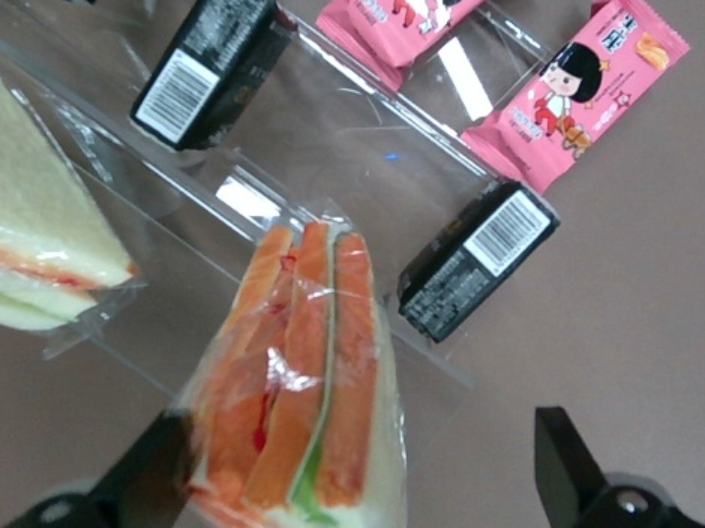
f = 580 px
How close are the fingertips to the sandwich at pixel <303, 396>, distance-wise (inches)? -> Around 0.7 inches, I'd say.
